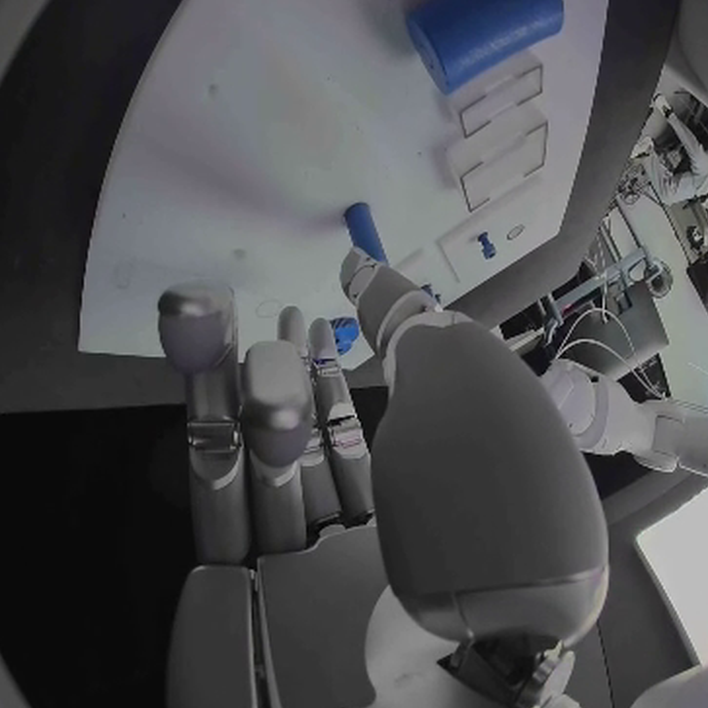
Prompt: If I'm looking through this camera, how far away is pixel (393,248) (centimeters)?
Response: Along the camera's viewing axis, pixel (393,248) is 21.3 cm out.

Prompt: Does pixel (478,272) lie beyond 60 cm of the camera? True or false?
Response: False.

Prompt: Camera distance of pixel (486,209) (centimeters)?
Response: The distance from the camera to pixel (486,209) is 19.9 cm.

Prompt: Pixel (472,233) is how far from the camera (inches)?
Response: Pixel (472,233) sits 8.7 in from the camera.

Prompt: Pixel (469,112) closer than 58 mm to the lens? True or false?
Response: False.

